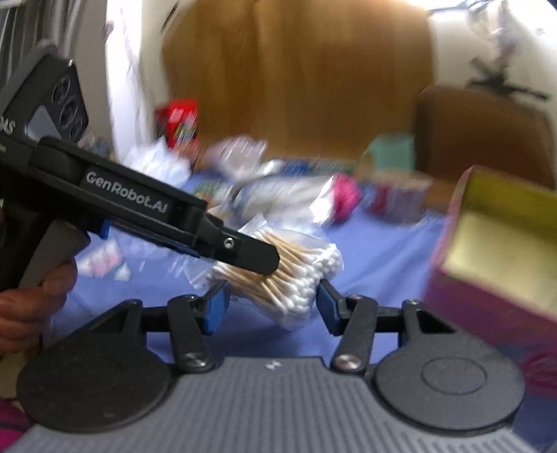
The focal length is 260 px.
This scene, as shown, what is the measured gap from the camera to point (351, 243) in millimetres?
278

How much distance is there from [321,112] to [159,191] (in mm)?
557

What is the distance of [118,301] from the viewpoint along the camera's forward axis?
8.23 inches

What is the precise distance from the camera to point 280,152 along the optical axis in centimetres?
65.8

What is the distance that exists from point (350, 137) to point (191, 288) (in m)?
0.493

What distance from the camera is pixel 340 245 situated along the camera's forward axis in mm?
274

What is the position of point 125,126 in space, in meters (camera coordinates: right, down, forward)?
(-0.515, -0.345, 0.772)

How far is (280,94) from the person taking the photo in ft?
1.937

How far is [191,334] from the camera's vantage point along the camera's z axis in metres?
0.069

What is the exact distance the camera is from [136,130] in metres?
0.816

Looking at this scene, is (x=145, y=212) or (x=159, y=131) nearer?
(x=145, y=212)

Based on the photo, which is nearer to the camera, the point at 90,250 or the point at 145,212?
the point at 145,212

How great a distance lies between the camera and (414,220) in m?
0.318

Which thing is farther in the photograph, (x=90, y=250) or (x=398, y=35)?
(x=398, y=35)

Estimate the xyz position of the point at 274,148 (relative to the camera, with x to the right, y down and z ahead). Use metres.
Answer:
(0.008, -0.198, 0.661)

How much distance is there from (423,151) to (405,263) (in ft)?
1.175

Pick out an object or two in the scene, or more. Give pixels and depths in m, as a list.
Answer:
- red packet [180, 118]: 0.570 m

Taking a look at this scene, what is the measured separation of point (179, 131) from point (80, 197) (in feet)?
1.858
